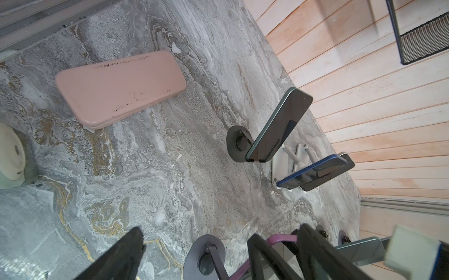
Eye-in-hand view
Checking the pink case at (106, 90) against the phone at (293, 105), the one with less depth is the pink case.
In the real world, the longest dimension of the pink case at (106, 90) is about 6.3 inches.
